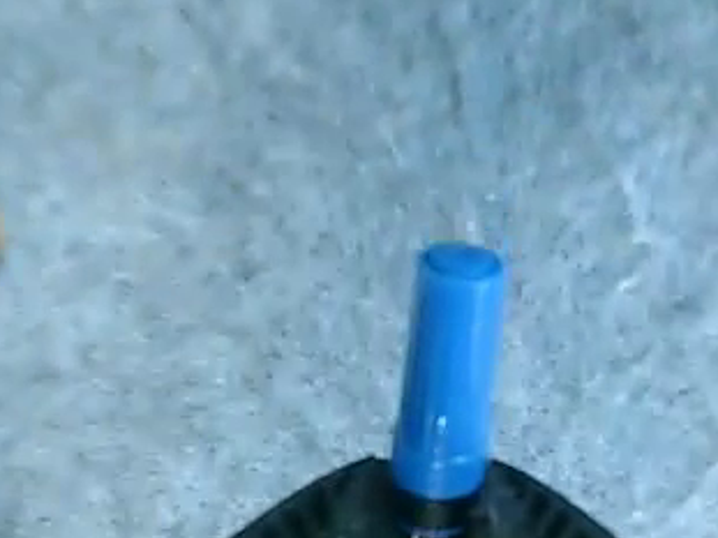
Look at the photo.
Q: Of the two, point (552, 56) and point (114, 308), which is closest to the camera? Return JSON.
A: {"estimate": "point (552, 56)"}
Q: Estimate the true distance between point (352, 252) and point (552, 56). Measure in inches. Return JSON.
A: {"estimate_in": 1.8}
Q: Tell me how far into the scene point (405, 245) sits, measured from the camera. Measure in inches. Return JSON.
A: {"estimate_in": 6.8}
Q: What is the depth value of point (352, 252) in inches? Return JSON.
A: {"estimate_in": 6.8}
